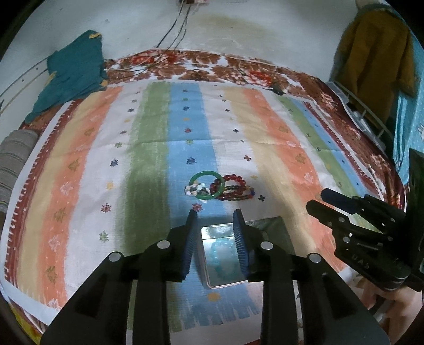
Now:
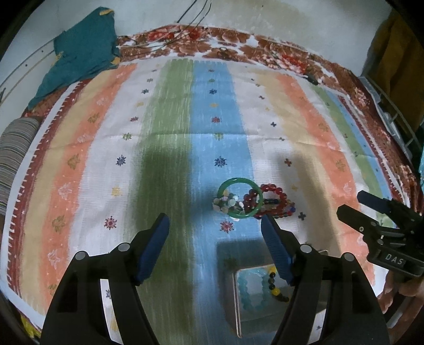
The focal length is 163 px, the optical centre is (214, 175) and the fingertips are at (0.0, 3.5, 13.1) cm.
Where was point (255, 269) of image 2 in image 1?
[223, 240]
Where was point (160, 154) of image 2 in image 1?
[144, 157]
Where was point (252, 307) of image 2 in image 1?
[225, 274]
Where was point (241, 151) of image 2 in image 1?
[207, 152]
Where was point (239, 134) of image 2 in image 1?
[206, 140]
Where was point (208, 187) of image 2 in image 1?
[182, 179]
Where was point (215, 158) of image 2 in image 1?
[187, 158]
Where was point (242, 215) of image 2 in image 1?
[208, 196]
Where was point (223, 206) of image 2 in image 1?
[193, 190]
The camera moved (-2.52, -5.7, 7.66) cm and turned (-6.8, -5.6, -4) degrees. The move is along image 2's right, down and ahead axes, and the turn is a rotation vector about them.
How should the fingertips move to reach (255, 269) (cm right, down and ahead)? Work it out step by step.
In image 1: (223, 240)
Lens distortion: too large to triangulate
Depth: about 20.7 cm
Right of the camera: about 5.9 cm
Down from the camera: about 13.9 cm
From the fingertips = (right, down, depth) - fingertips = (5.9, 13.9, 20.7) - (0.0, 3.5, 13.1) = (5.9, 10.4, 7.6) cm
Would the fingertips close on that exact spot? no
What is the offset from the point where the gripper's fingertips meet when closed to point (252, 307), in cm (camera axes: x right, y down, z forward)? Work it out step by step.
In image 1: (225, 274)
Lens distortion: too large to triangulate
Depth: about 17.6 cm
Right of the camera: about 5.5 cm
Down from the camera: about 19.3 cm
From the fingertips = (right, down, depth) - fingertips = (5.5, 19.3, 17.6) - (0.0, 3.5, 13.1) = (5.5, 15.8, 4.5) cm
Would the fingertips close on that exact spot? no
